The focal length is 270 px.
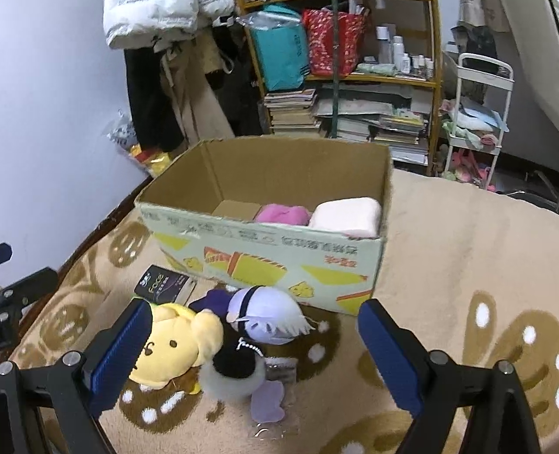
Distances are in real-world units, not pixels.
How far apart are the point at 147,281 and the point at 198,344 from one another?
133 millimetres

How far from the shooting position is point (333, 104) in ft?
2.698

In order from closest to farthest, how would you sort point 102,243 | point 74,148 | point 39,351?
1. point 39,351
2. point 102,243
3. point 74,148

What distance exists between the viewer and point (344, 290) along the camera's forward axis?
223 mm

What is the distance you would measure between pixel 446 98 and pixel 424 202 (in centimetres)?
71.3

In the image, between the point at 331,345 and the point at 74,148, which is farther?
the point at 74,148

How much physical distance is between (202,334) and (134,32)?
2.475 ft

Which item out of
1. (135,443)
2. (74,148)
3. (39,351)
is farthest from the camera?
(74,148)

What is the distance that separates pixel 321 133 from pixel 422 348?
1065mm

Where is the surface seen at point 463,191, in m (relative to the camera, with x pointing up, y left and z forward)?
(0.056, -0.298, 0.359)

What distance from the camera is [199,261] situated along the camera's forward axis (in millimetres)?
281

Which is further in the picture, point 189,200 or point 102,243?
point 102,243

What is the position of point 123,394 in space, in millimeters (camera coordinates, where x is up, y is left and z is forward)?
(-185, 166, 215)

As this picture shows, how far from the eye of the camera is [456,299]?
0.241 m

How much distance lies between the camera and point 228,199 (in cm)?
40.2

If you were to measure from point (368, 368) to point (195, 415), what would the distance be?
6.66 inches

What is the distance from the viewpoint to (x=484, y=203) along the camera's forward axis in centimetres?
33.2

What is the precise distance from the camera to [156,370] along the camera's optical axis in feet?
0.609

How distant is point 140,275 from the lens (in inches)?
13.27

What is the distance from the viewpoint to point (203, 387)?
0.645 feet

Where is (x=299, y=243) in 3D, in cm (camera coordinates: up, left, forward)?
(-1.2, -1.5, 19.8)

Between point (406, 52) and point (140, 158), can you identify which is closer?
point (406, 52)

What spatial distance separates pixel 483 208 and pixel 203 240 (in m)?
0.394
